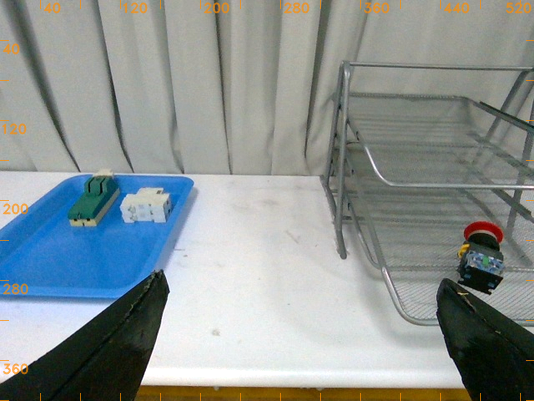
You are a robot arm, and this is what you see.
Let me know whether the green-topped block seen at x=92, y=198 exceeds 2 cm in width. Yes.
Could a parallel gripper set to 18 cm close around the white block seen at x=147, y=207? Yes.
